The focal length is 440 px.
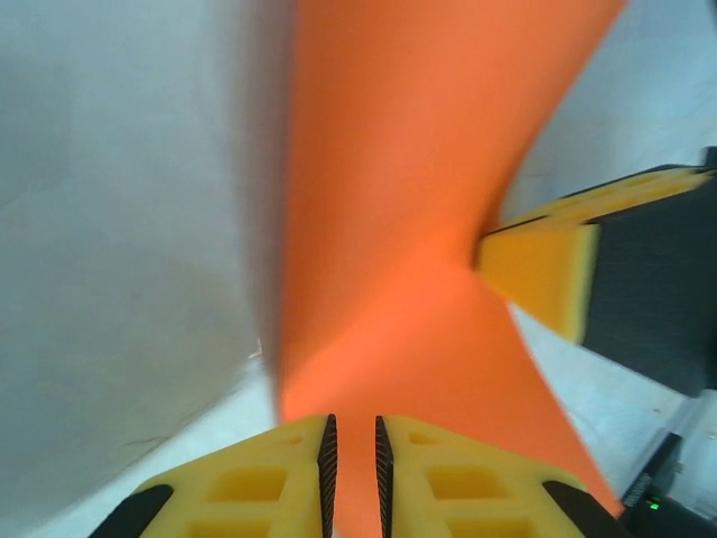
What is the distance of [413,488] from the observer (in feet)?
0.20

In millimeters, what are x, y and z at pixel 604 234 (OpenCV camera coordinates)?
(65, -9, 113)

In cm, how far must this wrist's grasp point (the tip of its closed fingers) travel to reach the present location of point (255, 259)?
4.4

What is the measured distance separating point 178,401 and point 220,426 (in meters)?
0.01

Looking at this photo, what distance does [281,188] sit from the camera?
97 millimetres

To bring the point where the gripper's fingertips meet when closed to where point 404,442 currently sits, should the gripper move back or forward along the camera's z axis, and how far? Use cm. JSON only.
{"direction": "back", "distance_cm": 1.8}

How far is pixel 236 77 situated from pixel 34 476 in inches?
3.26

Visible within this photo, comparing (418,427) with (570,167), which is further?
(570,167)

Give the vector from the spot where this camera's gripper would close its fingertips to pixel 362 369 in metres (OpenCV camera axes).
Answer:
(0.002, -0.007, 0.031)

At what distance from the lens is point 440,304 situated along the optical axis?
0.466 feet

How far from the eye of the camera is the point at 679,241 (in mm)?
108

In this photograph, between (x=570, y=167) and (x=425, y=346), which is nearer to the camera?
(x=425, y=346)

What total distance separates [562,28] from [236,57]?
0.407 ft

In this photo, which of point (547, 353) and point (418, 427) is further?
point (547, 353)

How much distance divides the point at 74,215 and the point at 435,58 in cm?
9.4

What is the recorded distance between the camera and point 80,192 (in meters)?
0.07

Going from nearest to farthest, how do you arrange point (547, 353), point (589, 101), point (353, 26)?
point (353, 26), point (589, 101), point (547, 353)

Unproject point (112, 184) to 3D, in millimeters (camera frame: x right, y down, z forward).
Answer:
(-42, -15, 76)

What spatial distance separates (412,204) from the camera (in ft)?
0.41

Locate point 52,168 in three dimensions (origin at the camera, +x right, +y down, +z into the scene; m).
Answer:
(-0.048, -0.016, 0.070)

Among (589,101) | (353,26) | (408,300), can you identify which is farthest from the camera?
(589,101)

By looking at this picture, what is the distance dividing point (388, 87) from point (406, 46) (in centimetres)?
1.2

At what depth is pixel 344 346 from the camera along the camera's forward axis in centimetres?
11.8

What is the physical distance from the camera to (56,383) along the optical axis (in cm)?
7.8

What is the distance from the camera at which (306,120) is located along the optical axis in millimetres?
97

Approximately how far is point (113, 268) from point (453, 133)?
0.10 meters

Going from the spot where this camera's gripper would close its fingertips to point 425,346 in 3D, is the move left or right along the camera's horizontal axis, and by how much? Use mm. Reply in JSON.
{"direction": "right", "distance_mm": 22}
